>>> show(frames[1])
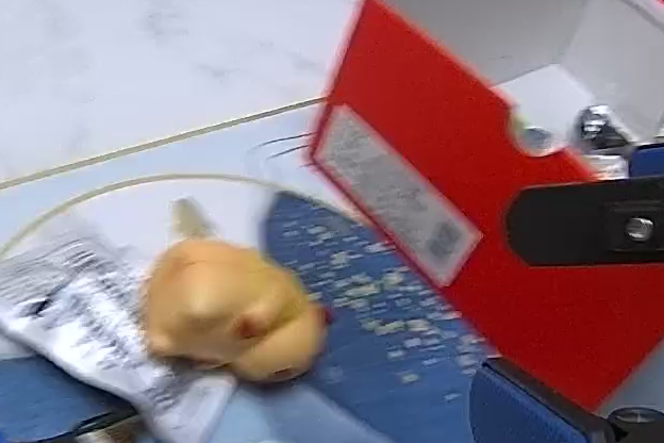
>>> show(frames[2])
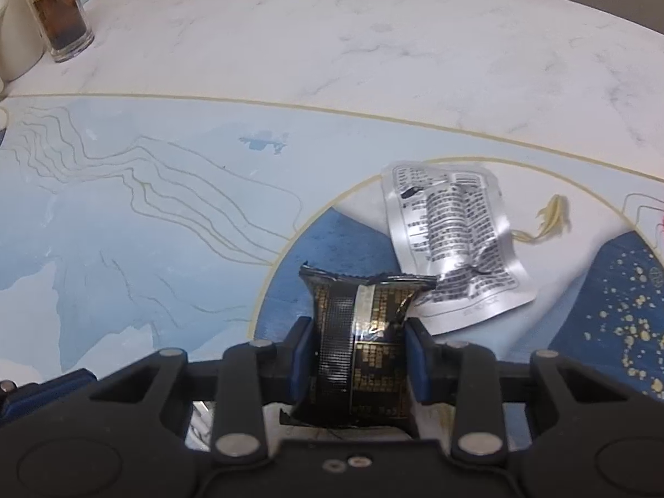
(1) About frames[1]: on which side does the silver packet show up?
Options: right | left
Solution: left
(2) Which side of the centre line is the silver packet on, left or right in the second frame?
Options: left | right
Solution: right
